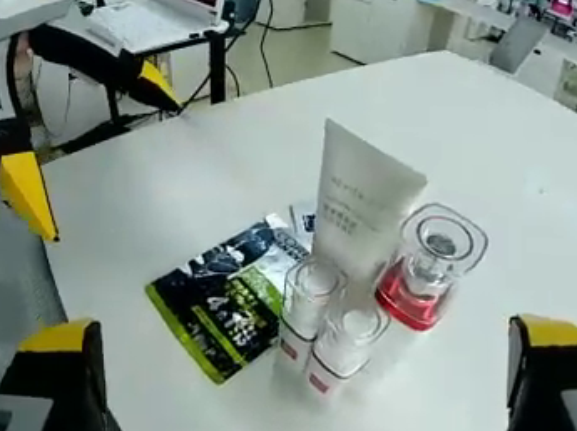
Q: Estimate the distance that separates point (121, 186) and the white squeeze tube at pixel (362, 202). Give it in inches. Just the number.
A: 13.0
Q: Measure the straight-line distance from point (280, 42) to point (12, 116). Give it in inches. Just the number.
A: 132.6
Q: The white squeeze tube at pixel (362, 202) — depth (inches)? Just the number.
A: 6.6
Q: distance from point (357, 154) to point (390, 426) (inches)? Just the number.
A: 8.0
